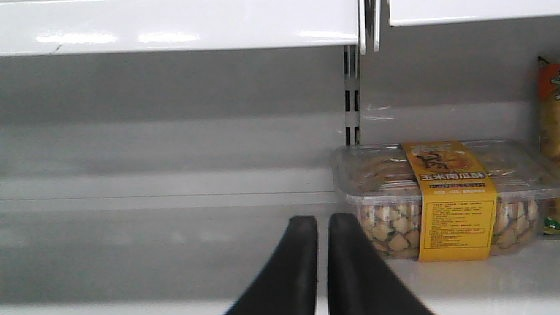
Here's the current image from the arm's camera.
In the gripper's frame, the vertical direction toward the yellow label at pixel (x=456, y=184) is down.
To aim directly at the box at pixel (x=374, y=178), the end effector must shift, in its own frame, down.
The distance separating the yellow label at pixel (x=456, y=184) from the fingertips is 0.405 m.
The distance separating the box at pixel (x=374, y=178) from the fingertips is 0.421 m.
